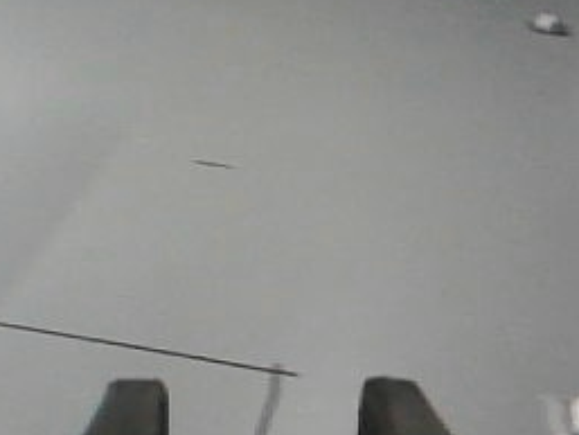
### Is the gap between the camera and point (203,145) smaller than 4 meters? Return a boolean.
True

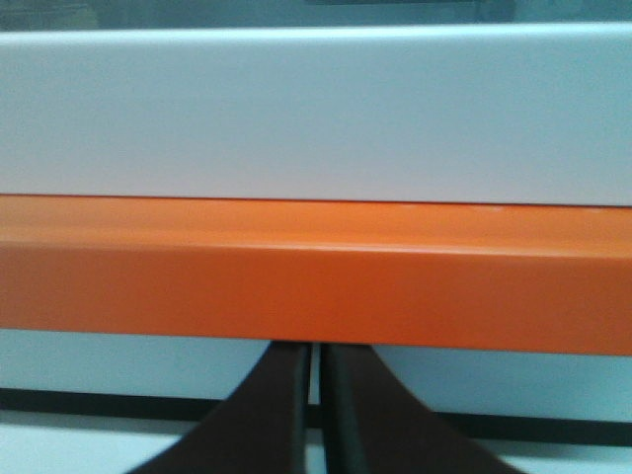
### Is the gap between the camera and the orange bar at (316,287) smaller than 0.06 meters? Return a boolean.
False

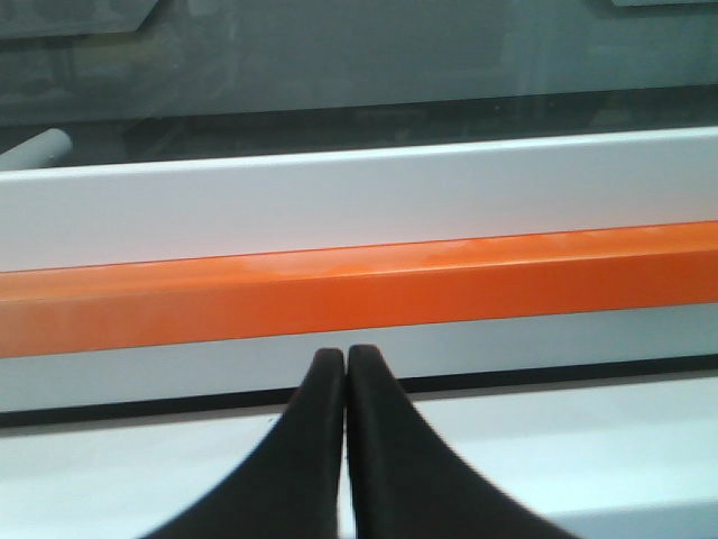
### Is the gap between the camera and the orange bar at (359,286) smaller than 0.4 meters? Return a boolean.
True

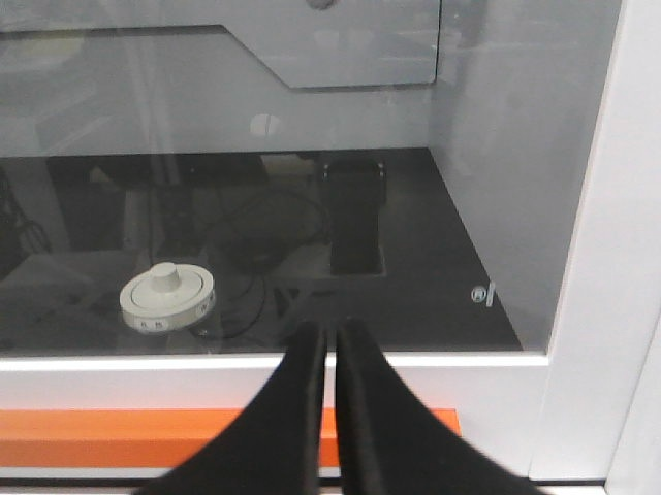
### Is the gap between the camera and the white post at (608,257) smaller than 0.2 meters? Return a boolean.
False

